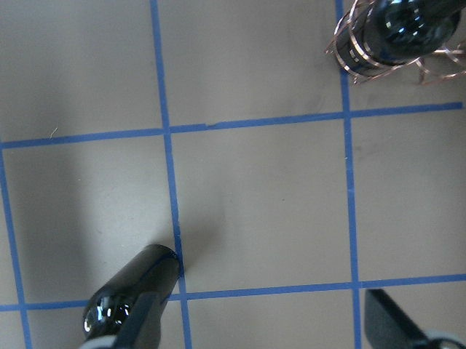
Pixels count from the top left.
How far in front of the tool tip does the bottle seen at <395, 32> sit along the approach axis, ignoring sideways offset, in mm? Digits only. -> 145
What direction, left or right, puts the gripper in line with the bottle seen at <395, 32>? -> right
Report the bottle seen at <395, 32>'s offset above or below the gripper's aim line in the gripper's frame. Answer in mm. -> up by 163
